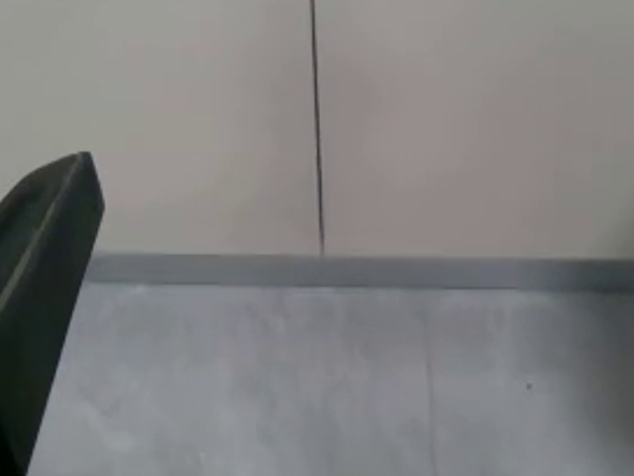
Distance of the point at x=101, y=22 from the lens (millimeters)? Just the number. 683
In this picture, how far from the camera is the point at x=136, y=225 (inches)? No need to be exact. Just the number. 34
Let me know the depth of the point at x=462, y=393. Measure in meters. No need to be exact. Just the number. 0.91
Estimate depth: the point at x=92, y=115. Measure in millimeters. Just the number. 761
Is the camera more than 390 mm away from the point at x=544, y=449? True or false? True
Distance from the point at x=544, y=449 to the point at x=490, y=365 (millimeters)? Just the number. 118
